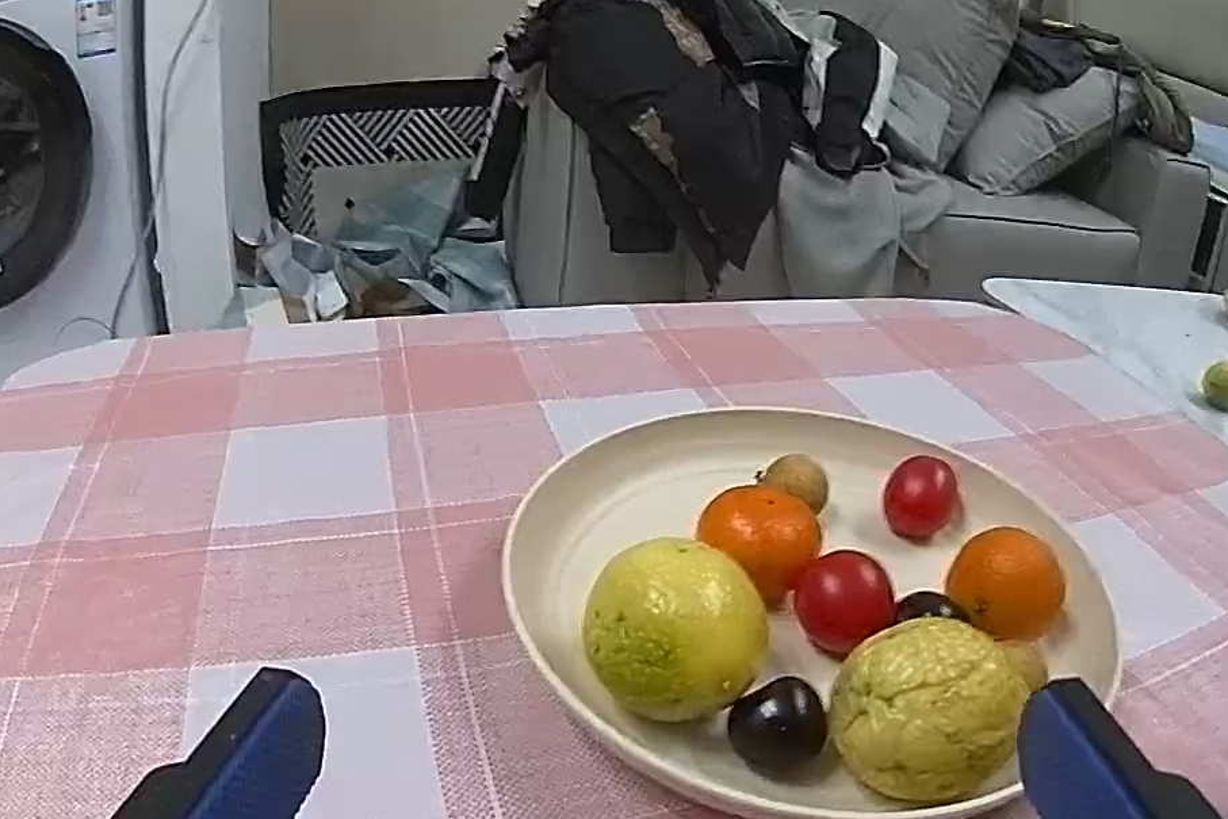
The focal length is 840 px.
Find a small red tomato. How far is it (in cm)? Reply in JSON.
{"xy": [844, 592], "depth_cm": 23.8}
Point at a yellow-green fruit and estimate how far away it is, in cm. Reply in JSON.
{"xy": [672, 611], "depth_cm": 19.9}
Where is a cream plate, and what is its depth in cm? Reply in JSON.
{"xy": [641, 482], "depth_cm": 30.7}
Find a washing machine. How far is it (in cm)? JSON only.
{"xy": [31, 249], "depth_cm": 96.1}
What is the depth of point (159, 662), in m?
0.214
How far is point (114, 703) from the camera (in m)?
0.196
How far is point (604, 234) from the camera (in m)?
1.109
